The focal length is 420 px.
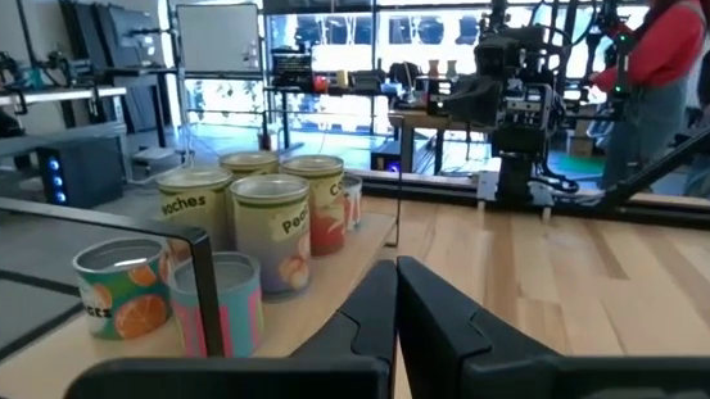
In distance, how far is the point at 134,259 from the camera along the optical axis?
12.54 inches

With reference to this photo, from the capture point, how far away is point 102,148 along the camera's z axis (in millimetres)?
3026

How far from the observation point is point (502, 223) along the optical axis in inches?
25.66

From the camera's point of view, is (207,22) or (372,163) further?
(207,22)

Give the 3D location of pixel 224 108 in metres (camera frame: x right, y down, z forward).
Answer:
(-1.326, -0.922, 4.206)

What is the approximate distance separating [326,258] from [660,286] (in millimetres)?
386

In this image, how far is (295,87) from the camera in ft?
12.480

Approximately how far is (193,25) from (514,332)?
4.547 meters

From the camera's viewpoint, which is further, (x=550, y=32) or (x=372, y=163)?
(x=372, y=163)

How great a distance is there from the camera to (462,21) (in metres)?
3.607

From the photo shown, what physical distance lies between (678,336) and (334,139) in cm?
366.5

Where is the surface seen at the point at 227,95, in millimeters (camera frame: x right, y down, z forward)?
(-1274, -1042, 4165)

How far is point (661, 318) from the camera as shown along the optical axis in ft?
1.359

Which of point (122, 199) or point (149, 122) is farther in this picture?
point (149, 122)

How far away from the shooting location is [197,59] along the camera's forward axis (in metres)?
4.096

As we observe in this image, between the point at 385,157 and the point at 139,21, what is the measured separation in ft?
9.239

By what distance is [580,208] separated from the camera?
0.683m

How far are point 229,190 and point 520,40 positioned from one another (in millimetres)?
471

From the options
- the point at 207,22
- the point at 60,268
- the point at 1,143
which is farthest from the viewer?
the point at 207,22

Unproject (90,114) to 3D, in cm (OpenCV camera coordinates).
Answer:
(-211.6, -67.8, 330.0)

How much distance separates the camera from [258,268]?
29.6 cm

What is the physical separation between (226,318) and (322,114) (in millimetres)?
3805

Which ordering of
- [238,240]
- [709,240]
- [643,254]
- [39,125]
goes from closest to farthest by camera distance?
[238,240]
[643,254]
[709,240]
[39,125]
